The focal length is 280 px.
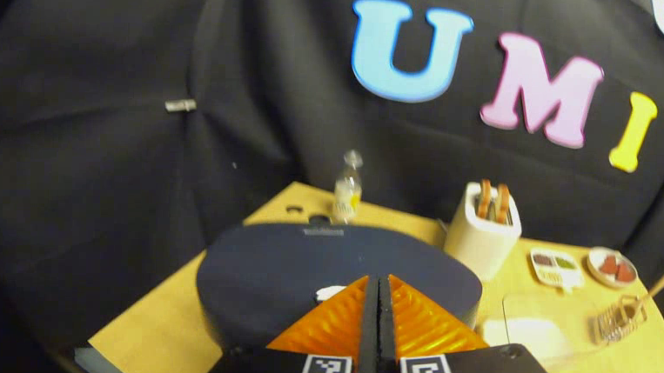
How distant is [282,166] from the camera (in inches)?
33.15

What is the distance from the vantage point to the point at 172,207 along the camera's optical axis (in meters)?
0.839

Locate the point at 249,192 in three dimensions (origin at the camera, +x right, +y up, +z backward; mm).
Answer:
(-279, -27, -910)

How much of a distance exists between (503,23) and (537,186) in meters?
0.546

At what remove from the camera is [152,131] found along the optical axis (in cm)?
68.4

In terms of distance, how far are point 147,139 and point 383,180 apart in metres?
0.713

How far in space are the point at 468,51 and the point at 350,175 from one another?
1.581ft

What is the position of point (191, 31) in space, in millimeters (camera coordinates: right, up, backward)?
(-466, 514, -655)

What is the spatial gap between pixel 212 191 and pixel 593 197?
4.139ft

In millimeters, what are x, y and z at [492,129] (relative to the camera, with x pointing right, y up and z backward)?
(427, 168, -643)

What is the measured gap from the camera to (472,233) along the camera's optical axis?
0.465m

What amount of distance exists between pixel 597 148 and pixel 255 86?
1072 mm

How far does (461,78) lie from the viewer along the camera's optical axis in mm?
617

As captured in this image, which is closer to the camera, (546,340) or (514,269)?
(546,340)

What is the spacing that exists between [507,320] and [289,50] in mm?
892

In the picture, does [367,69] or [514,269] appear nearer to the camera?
[514,269]

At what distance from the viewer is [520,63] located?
54.0 centimetres

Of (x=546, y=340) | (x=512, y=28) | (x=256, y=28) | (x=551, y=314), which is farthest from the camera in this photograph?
(x=256, y=28)

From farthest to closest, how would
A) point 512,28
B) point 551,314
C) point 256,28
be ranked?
point 256,28 > point 512,28 > point 551,314

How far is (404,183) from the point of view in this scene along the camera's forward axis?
776mm

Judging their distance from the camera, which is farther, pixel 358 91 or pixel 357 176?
pixel 358 91

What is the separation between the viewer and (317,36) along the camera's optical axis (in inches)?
26.89

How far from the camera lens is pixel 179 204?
866 millimetres
